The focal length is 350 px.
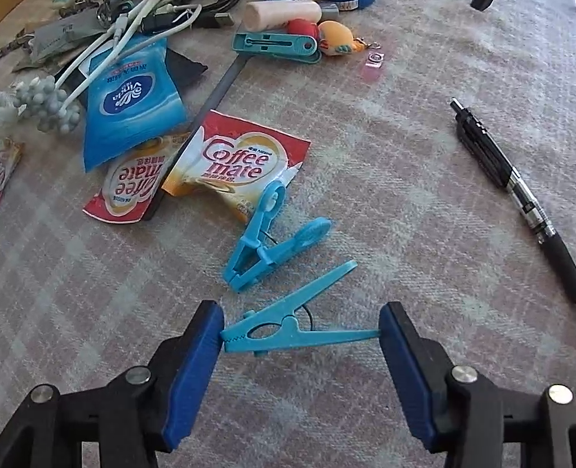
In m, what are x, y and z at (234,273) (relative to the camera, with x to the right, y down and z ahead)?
(-0.023, 0.017, 0.149)

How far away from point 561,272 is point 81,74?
0.34 meters

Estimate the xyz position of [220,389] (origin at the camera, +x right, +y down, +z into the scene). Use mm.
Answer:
(-30, 69, 142)

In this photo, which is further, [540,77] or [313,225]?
[540,77]

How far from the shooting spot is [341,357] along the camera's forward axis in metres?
0.14

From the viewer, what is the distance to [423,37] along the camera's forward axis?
0.20 metres

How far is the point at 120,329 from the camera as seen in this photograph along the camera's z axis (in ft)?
0.51

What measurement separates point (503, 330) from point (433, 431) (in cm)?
10.0

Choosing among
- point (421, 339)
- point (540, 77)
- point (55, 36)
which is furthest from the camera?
point (55, 36)

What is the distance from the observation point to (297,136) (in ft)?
0.60

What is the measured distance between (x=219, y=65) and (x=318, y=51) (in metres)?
0.07

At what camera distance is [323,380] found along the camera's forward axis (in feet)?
0.46

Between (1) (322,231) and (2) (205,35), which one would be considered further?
(2) (205,35)

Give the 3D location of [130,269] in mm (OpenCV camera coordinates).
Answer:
(-82, 19, 166)

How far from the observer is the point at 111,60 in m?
0.20

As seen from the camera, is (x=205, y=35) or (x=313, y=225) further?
(x=205, y=35)

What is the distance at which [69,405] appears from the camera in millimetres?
68

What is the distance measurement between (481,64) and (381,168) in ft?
0.39

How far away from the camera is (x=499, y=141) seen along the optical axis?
0.550ft

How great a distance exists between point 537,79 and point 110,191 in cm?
29.3

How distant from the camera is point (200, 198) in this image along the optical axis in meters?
0.17

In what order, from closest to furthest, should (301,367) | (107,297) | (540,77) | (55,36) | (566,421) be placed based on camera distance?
(566,421) < (301,367) < (107,297) < (540,77) < (55,36)

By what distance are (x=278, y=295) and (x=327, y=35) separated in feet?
0.51
